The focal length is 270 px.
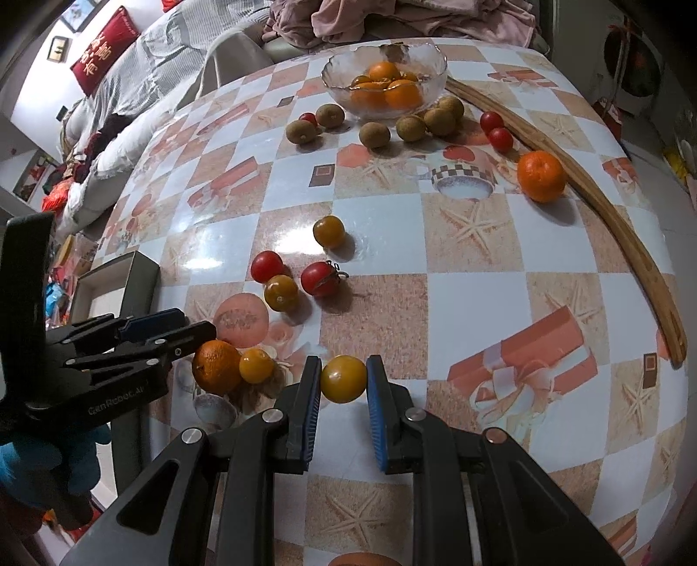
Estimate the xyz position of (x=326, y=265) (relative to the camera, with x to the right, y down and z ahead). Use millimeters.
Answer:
(-9, -19, 160)

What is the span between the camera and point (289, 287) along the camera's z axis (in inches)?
6.46

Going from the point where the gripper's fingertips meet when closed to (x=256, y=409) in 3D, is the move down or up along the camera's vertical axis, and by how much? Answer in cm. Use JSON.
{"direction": "down", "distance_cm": 3.9}

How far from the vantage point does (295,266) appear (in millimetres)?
187

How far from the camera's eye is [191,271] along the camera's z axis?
21.9 centimetres

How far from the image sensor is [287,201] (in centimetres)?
21.0

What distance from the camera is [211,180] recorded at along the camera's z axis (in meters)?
0.258

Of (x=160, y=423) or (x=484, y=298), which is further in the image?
(x=160, y=423)

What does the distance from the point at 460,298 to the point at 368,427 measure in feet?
0.303

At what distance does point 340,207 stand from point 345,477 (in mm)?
184

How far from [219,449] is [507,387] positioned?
0.143m

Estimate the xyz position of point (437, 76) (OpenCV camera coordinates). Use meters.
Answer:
(0.082, -0.190, 0.161)

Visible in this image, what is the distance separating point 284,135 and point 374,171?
12.4 centimetres

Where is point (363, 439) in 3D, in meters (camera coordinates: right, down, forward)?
(0.012, 0.082, 0.139)

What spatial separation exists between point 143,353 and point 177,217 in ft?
0.662

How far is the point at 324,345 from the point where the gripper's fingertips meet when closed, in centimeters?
3.7

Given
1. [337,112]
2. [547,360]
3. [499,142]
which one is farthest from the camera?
[337,112]

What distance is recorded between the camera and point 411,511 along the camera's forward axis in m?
0.115

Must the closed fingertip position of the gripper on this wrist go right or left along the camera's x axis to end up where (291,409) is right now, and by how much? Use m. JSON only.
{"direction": "left", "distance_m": 0.018}

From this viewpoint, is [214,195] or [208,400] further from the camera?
[214,195]

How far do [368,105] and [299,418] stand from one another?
0.237 metres

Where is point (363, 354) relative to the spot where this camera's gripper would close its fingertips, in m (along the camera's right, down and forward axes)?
(0.012, -0.003, 0.025)

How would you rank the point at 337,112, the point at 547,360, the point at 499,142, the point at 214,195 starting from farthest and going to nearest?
the point at 214,195 → the point at 337,112 → the point at 499,142 → the point at 547,360

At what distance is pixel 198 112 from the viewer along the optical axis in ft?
1.195

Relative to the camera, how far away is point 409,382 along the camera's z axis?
14.2 centimetres

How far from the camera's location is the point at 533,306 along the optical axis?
0.133 metres

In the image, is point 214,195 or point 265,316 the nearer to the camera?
point 265,316
